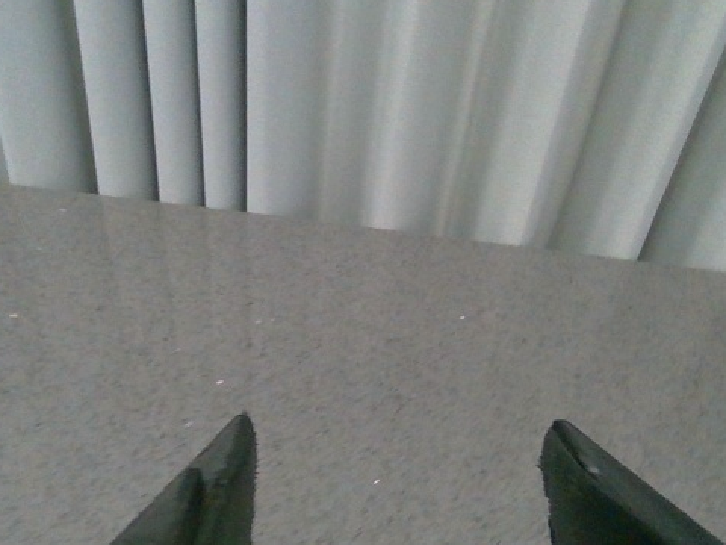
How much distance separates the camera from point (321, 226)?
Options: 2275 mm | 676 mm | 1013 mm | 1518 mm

676 mm

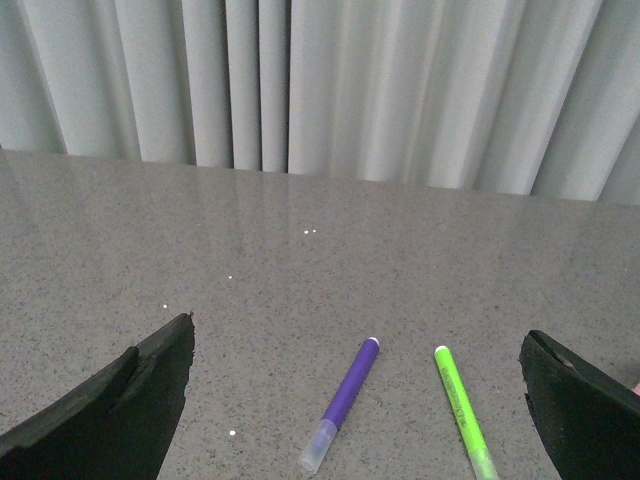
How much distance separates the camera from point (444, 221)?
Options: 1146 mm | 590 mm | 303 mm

590 mm

